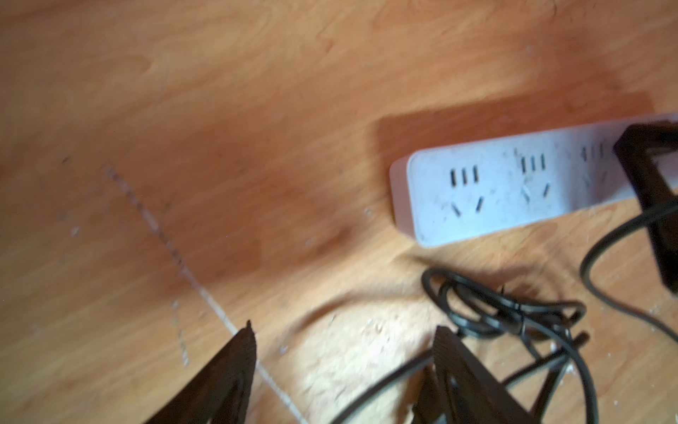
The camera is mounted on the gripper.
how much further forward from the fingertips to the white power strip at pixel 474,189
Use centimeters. Approximately 4.7 cm.
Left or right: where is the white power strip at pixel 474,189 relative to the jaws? Right.
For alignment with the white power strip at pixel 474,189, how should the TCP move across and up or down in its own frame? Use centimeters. Right 6.5 cm, then up 4.1 cm.
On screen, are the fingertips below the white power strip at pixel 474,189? Yes.
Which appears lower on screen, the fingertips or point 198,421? Point 198,421.
